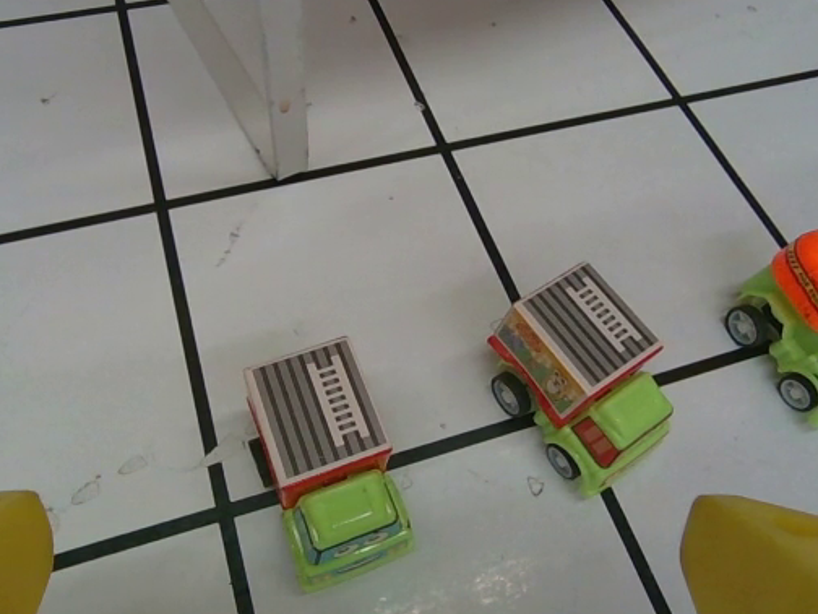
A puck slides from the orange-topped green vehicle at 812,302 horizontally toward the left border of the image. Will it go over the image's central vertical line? Yes.
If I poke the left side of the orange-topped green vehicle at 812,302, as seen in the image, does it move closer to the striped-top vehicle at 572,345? No.
